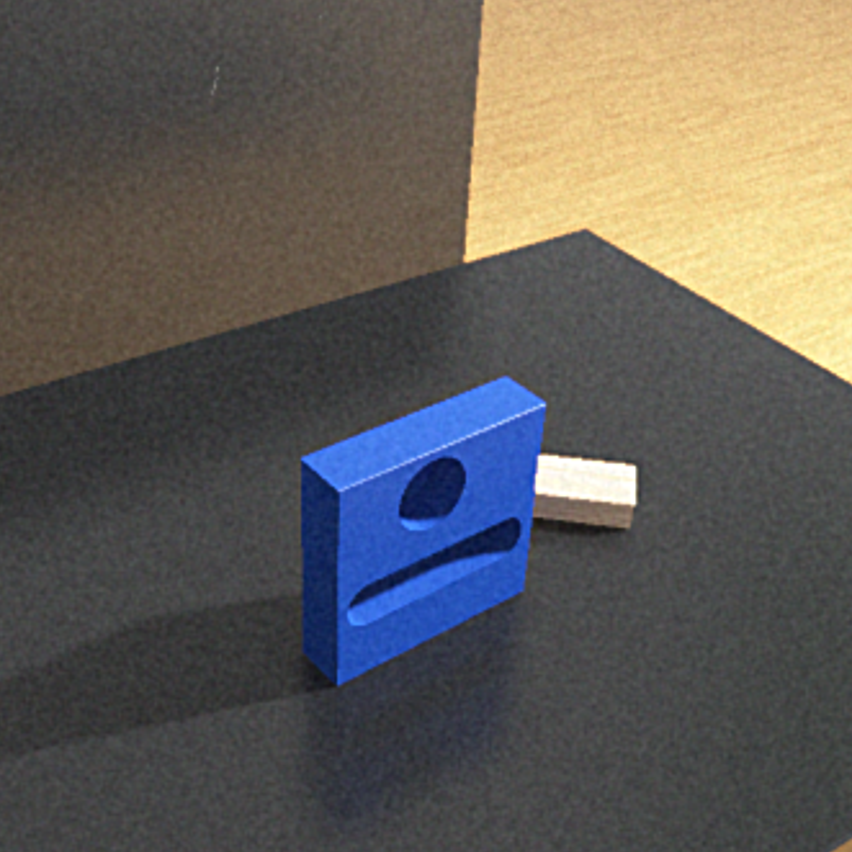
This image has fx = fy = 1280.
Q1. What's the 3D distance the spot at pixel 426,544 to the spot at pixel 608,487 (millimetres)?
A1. 171

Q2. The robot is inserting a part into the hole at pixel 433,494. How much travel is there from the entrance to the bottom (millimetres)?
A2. 24

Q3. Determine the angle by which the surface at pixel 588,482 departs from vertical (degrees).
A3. 90

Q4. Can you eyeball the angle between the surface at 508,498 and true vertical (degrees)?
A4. 0

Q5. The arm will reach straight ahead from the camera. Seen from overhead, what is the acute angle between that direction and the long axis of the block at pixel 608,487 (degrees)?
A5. 84

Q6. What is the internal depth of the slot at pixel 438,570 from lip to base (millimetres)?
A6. 22

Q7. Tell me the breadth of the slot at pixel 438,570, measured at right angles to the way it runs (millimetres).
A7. 27

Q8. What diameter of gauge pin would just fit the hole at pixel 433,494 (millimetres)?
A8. 42

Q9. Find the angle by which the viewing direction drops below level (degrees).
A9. 34

